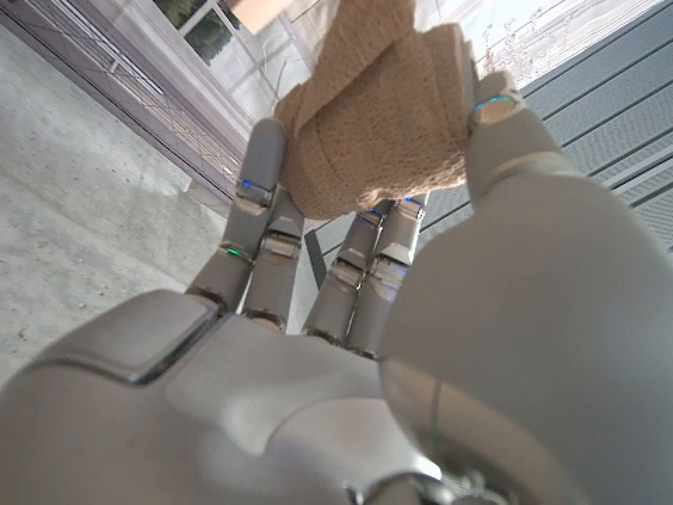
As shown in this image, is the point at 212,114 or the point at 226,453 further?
the point at 212,114

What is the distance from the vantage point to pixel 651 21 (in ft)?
5.300

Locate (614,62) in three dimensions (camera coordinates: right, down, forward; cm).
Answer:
(137.6, -86.7, 158.4)

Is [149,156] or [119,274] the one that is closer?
[119,274]

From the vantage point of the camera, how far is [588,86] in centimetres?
157.3

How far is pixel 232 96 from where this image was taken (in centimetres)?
69.5

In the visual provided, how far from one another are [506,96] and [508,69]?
854mm

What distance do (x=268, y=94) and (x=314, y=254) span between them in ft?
3.819

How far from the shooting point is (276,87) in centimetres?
69.5

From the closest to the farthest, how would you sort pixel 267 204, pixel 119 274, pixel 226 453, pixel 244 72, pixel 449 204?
pixel 226 453
pixel 267 204
pixel 119 274
pixel 244 72
pixel 449 204

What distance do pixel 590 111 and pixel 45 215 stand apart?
2.021 m

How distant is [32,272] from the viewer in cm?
45.6

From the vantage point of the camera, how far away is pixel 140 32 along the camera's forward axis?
57.5cm

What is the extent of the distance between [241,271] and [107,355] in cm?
5.7

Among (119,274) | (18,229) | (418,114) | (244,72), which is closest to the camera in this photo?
(418,114)

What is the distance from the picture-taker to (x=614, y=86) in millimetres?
1512

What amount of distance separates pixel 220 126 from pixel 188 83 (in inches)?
4.02

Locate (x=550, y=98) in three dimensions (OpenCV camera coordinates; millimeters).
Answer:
(1093, -724, 1629)

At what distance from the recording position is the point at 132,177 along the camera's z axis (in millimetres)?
758

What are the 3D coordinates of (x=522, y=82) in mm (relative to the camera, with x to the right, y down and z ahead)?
(470, -398, 808)

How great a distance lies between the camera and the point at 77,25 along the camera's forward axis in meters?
0.533

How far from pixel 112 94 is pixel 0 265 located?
1.158 ft

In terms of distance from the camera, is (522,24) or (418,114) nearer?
(418,114)
